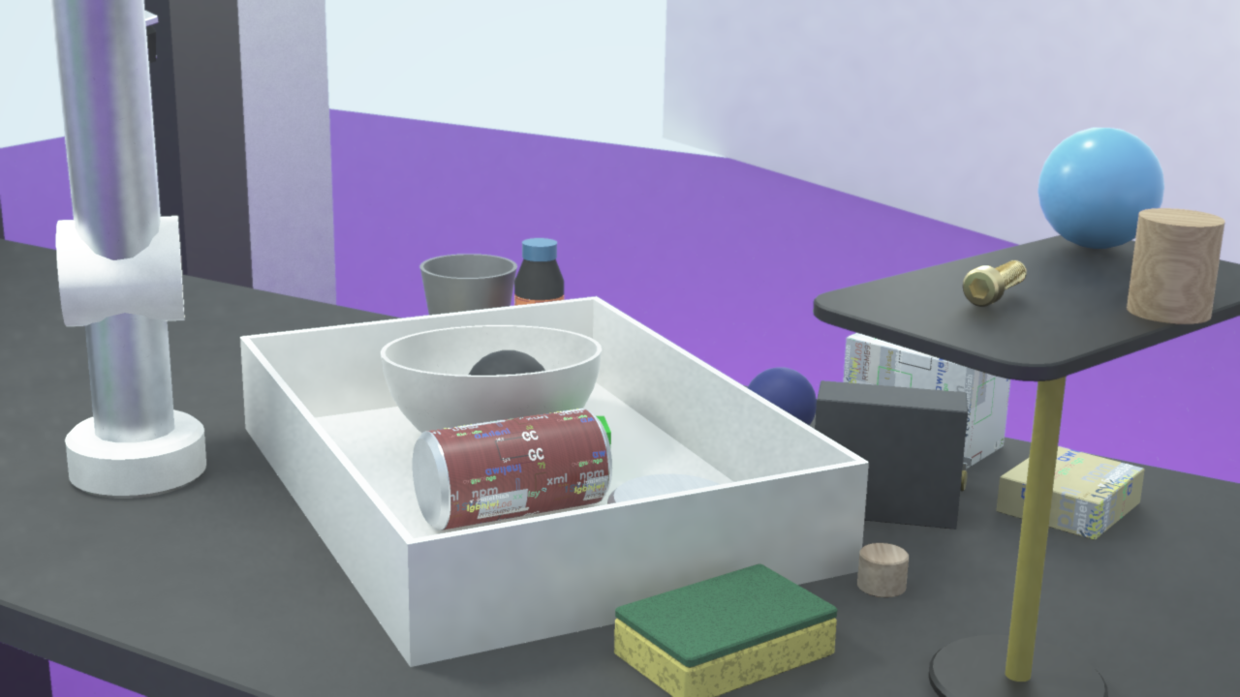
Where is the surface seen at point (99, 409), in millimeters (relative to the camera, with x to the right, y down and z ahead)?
(-361, 42, 1063)

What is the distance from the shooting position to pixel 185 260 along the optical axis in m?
2.473

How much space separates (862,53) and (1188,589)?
4.538 m

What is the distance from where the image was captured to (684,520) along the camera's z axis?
0.906 metres

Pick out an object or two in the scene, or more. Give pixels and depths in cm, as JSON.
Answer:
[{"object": "cylinder", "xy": [1175, 265], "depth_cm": 71.1}, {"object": "bowl", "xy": [487, 393], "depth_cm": 106.9}]

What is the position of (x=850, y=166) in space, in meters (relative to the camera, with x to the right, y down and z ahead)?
(0.820, -0.648, 5.466)

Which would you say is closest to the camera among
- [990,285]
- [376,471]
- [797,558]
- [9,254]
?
[990,285]

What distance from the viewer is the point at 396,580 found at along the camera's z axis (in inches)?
33.71

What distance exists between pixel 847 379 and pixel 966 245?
3732 millimetres

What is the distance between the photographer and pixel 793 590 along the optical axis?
885 millimetres

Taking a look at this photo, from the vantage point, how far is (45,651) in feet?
2.969

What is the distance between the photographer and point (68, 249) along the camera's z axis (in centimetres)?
101.6

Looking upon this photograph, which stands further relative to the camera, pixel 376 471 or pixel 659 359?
pixel 659 359

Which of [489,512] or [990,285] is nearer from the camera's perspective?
[990,285]

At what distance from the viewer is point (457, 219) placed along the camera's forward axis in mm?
4980

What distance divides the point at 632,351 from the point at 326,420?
24.8cm

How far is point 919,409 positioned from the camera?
1021 mm

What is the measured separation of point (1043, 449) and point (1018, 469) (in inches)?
11.39
